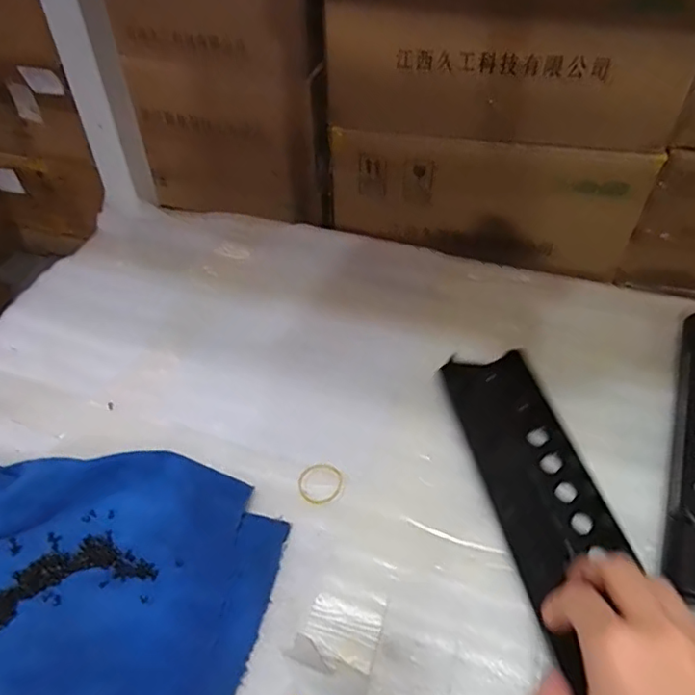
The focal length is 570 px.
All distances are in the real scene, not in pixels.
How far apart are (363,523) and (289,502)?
5.1 centimetres

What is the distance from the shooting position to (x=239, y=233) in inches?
23.40

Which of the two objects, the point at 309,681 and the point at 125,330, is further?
the point at 125,330

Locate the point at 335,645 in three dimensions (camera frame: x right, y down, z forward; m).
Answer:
(-0.008, 0.170, 0.336)

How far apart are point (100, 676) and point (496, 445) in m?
0.29

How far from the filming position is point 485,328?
0.48 metres

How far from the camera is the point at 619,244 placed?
105.9 cm

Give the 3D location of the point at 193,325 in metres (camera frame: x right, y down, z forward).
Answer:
(-0.139, -0.020, 0.504)

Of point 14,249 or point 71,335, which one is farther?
point 14,249

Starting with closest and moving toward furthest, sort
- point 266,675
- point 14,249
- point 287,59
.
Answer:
point 266,675, point 287,59, point 14,249

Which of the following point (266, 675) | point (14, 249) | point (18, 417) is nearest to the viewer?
point (266, 675)

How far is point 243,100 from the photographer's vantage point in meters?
1.24

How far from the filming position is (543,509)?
39.0 centimetres

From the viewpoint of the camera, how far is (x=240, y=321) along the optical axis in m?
0.50

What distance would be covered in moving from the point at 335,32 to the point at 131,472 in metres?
0.78

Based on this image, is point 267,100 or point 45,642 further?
point 267,100

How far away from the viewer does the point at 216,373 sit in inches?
18.16

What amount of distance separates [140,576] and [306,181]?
3.818 feet

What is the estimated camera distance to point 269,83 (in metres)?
1.20

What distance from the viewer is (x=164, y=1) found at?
106.6 centimetres

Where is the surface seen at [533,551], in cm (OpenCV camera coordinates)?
(11.5, 12.6, 37.1)

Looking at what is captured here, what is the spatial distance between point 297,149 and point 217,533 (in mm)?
1123

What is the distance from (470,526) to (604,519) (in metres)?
0.08
